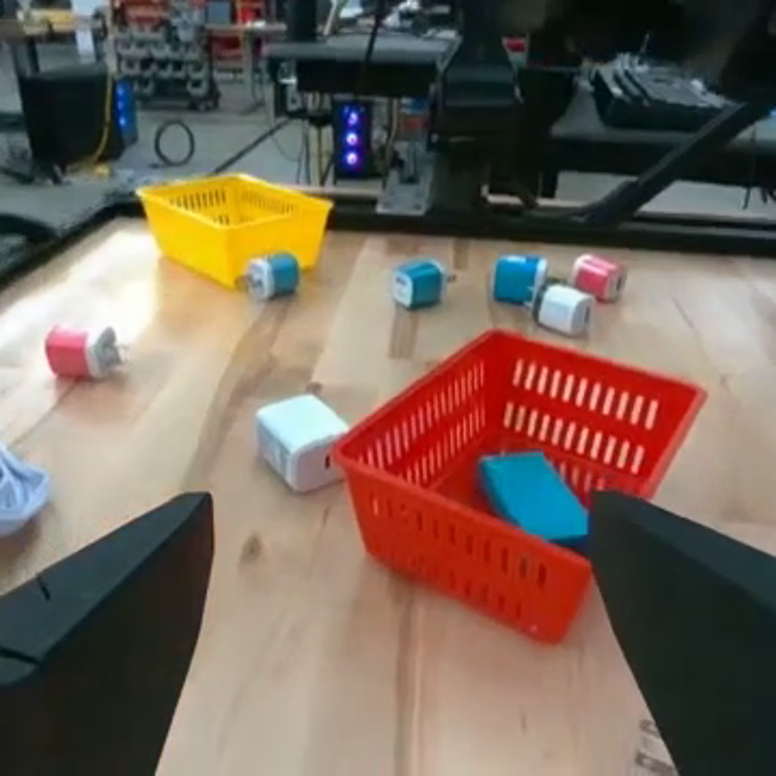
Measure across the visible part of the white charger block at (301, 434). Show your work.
Physical size ≈ 5.0 cm
Edge pixels: (290, 400), (320, 488)
Apparent size = √((320 − 290)² + (488 − 400)²) = 93 px
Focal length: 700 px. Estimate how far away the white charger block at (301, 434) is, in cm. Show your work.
Distance from the camera = focal length × physical size / apparent size = 700 × 5.0 / 93 = 37.6 cm
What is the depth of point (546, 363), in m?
0.364
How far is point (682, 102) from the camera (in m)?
0.902
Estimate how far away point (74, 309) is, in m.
0.533
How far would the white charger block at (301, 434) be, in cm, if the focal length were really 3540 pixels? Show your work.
Distance from the camera = focal length × physical size / apparent size = 3540 × 5.0 / 93 = 190.3 cm
